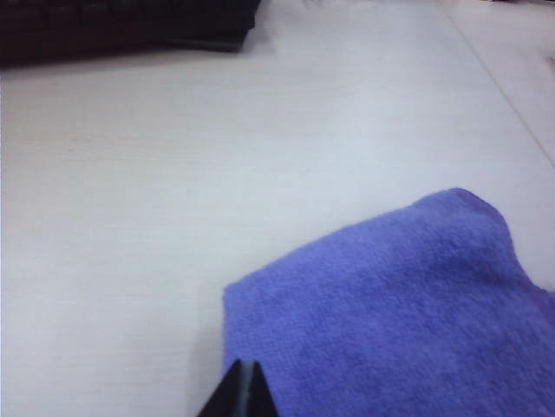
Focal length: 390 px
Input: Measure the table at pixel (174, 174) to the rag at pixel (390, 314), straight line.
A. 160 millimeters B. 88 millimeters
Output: A. 160 millimeters
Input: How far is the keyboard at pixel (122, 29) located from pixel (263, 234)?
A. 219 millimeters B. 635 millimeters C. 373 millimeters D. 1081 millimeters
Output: A. 219 millimeters
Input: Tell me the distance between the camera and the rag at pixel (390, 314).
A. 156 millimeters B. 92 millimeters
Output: A. 156 millimeters
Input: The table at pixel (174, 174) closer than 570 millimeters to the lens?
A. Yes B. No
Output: A. Yes
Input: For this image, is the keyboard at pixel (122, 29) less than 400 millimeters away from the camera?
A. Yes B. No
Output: A. Yes
